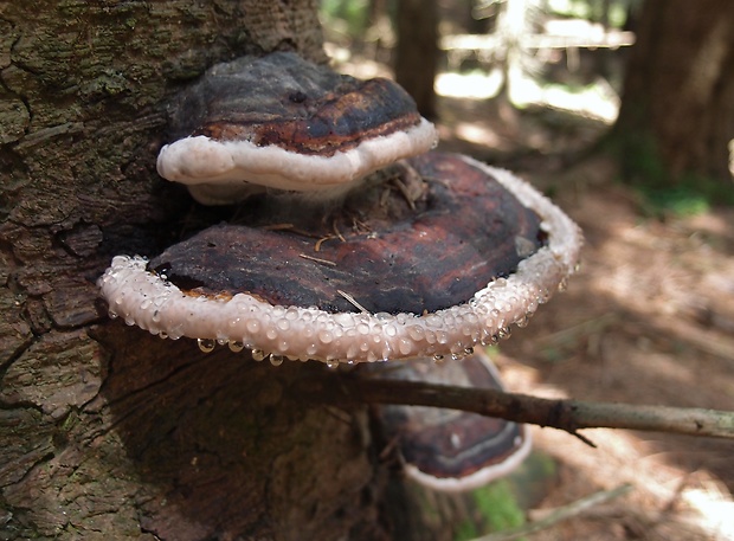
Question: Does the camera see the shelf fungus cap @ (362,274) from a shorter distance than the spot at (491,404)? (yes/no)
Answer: yes

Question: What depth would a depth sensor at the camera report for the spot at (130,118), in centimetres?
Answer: 29.7 cm

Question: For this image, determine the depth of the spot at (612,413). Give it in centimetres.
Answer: 31.1 cm

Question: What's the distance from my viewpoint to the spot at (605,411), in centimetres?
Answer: 31.2 cm

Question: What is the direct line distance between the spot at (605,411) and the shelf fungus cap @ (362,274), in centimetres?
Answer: 10.8 cm

